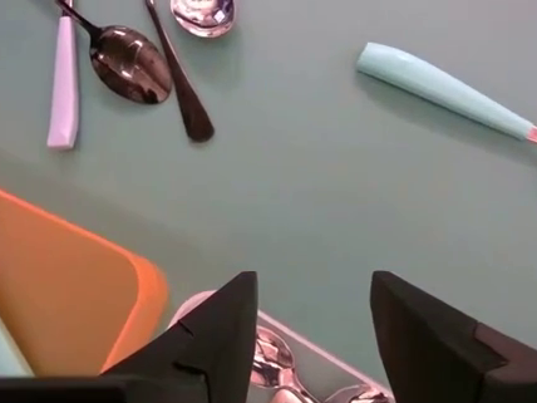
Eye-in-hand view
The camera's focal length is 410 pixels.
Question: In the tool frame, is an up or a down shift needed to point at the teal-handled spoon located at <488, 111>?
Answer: up

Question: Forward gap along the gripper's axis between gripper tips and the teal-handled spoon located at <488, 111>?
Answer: approximately 157 millimetres

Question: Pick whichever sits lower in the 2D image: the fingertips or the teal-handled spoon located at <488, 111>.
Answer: the fingertips

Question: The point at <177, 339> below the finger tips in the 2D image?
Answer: yes

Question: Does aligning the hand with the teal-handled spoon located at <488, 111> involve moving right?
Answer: yes

